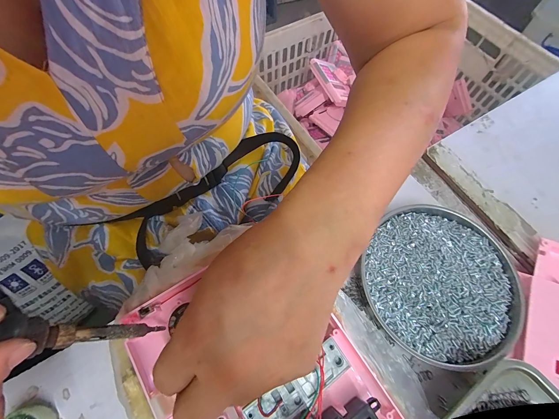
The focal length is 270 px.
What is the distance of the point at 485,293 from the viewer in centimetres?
23.5

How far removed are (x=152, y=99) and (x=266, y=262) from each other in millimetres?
112

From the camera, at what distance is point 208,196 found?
1.022 ft

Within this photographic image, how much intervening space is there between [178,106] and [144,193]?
0.112 meters

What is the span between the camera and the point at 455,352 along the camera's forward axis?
0.216m

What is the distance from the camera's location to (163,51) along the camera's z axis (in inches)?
5.56

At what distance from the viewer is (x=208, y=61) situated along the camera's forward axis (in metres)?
0.160

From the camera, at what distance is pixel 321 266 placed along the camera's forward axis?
5.62 inches

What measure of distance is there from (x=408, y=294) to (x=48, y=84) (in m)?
0.284

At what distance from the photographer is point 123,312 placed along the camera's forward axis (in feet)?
0.649

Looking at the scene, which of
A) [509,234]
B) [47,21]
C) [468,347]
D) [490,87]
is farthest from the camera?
[490,87]

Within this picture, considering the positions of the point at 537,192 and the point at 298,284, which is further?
the point at 537,192

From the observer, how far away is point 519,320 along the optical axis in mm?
222

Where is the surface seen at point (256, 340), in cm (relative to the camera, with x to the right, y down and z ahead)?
(-1.1, 6.2, 12.8)

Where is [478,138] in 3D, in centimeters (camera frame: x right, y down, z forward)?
(23.8, -8.5, 32.1)

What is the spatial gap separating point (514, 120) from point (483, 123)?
0.141 feet

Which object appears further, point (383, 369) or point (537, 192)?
point (537, 192)

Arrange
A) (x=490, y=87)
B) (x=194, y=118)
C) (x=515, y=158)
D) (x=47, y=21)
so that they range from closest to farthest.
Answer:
(x=47, y=21), (x=194, y=118), (x=515, y=158), (x=490, y=87)

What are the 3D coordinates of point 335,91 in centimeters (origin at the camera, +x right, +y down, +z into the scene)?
(16.4, -34.8, 79.2)

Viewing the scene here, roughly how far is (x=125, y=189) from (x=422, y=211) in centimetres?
28.1

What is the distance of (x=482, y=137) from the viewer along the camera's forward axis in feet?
1.055

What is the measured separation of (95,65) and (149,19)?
0.034 m

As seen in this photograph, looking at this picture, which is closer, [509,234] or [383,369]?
[383,369]
